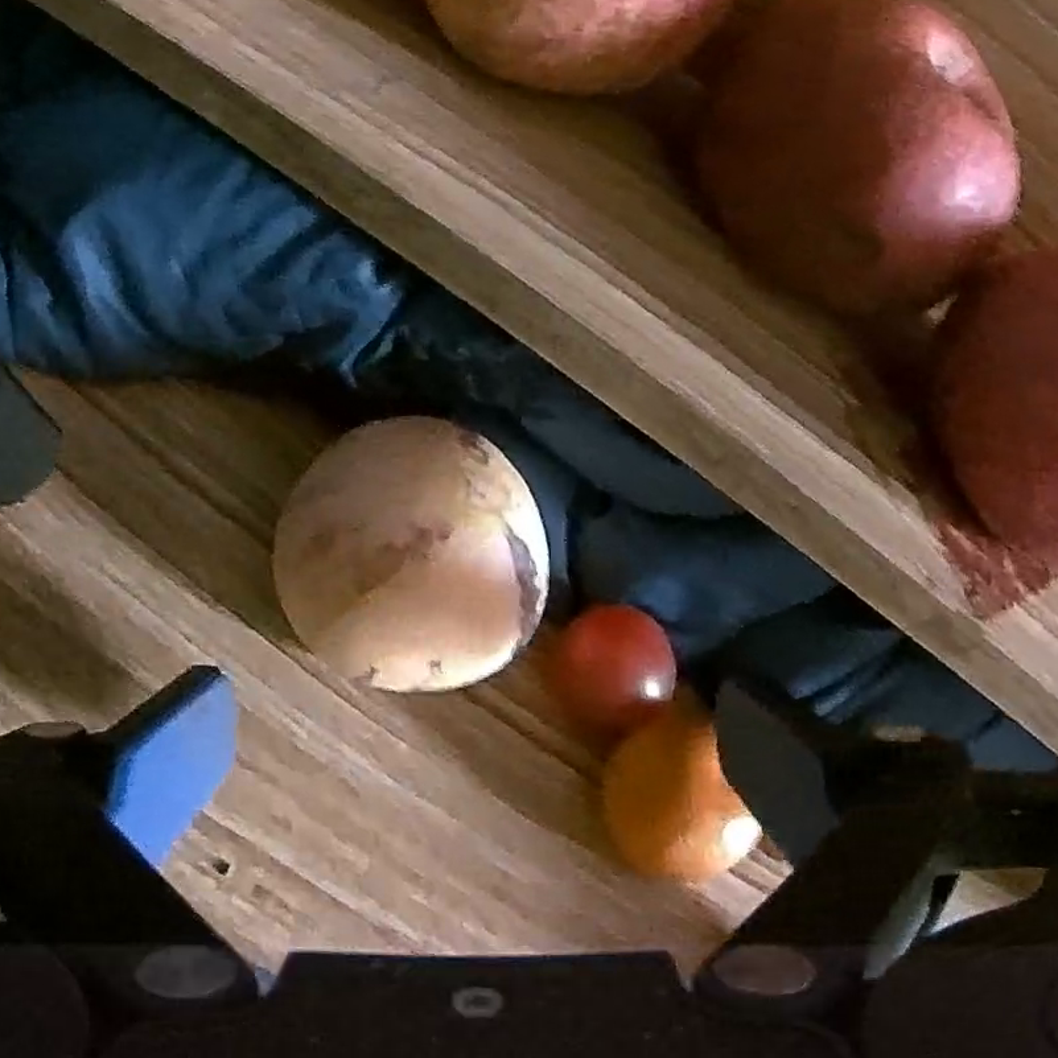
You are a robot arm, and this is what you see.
If someone said the larger tan fruit near (411,543) is to the right of the cherry tomato near (609,674) in this photo, would they be right?
No
Is it a mistake to think the cherry tomato near (609,674) is smaller in real life than the larger tan fruit near (411,543)?
No
Would 'it's to the left of the cherry tomato near (609,674)' be a correct hint for locating the larger tan fruit near (411,543) in this photo?
Yes
